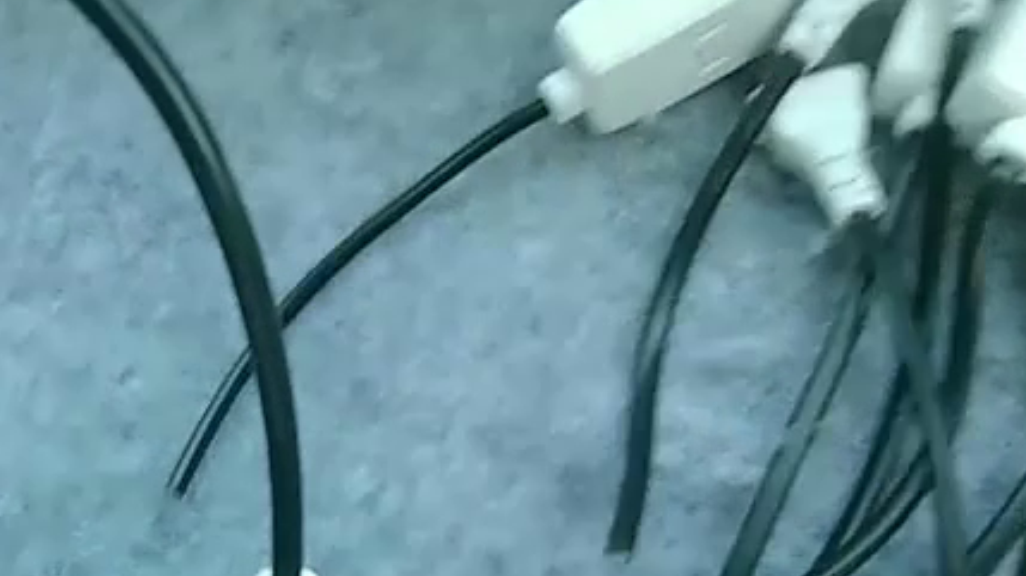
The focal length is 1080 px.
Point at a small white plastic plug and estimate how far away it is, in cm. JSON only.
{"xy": [821, 127], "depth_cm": 22.8}
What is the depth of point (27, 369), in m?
0.27
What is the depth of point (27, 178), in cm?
28.5
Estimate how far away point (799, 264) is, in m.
0.23
